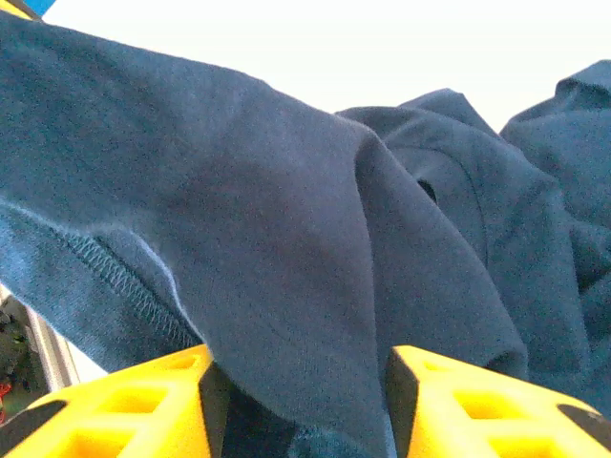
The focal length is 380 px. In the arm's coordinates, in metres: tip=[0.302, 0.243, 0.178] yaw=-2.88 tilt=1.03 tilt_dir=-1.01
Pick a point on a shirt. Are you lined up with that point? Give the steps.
Shirt: at (286, 259)
Spot straight below the gripper: (309, 363)
Offset right in the image ≈ 0.002 m
Offset up in the image ≈ 0.021 m
Image right, in the arm's axes = (cos(yaw), sin(yaw)) = (cos(-2.88), sin(-2.88)) = (-0.966, -0.259)
Image up, in the arm's axes = (-sin(yaw), cos(yaw)) = (0.259, -0.966)
Move = offset right × image right + offset up × image up = 0.002 × (-0.966, -0.259) + 0.021 × (0.259, -0.966) = (0.004, -0.021) m
Goal = tip + move = (0.302, 0.243) + (0.004, -0.021) = (0.306, 0.222) m
Length of the move = √(0.004² + (-0.021)²) = 0.021 m
Lined up (within 0.02 m)? 0.021 ≥ 0.02, so no
